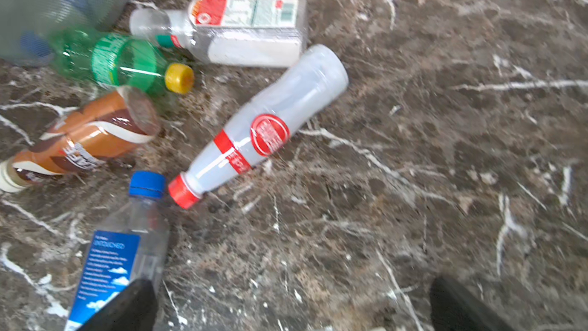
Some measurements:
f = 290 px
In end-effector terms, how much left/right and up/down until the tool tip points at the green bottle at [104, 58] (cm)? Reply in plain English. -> You point straight at the green bottle at [104, 58] after moving 19.7 centimetres to the left and 1.7 centimetres up.
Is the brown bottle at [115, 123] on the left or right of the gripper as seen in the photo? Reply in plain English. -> To reach the brown bottle at [115, 123], the hand has to go left.
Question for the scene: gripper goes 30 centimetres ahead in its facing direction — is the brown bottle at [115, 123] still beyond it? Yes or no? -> no
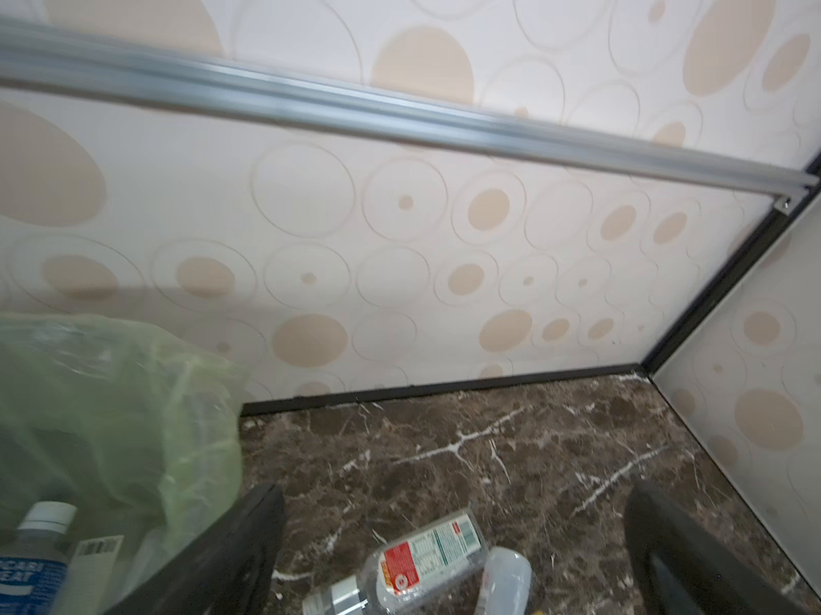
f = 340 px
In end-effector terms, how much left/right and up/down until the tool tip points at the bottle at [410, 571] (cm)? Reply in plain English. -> You point straight at the bottle at [410, 571] after moving 4.5 centimetres to the left and 32.2 centimetres down.
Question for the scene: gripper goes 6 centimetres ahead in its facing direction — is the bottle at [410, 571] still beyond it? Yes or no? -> yes
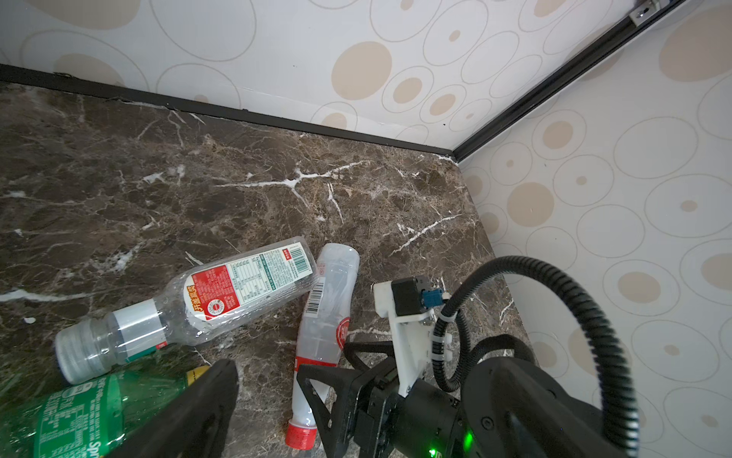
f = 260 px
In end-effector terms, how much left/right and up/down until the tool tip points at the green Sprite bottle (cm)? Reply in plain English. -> You point straight at the green Sprite bottle after moving 18.2 centimetres to the left and 8.8 centimetres down.
